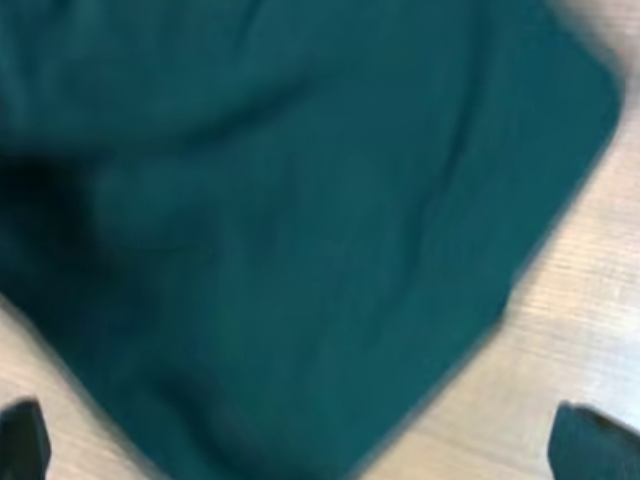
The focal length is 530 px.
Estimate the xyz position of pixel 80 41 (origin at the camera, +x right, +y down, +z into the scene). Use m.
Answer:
(-0.149, -0.123, 0.319)

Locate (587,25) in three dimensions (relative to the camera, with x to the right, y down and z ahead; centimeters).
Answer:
(11.4, -9.2, 22.4)

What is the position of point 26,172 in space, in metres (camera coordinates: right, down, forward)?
(-0.203, -0.047, 0.357)

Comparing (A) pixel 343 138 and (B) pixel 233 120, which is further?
(B) pixel 233 120

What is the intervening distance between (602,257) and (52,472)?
0.415 metres

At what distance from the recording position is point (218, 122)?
0.961ft

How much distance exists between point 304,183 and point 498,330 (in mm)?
124

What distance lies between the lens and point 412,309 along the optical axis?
27.1cm

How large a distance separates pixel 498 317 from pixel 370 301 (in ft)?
0.210

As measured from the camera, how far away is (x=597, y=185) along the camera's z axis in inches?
9.21

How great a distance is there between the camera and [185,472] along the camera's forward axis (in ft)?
1.152

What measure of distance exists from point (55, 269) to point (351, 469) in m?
0.239

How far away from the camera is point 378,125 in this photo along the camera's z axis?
26.1 centimetres

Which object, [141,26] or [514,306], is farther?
[141,26]

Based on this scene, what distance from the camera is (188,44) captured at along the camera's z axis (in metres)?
0.292

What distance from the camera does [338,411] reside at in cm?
29.7

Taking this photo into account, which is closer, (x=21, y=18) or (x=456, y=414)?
(x=456, y=414)

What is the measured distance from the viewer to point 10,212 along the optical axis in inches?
14.48

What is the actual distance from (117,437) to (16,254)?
149 millimetres

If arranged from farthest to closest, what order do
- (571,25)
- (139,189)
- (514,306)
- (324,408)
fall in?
(139,189)
(324,408)
(514,306)
(571,25)

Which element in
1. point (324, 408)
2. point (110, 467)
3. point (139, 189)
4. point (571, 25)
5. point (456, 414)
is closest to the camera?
point (571, 25)

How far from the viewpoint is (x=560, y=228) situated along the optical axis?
24.3 cm
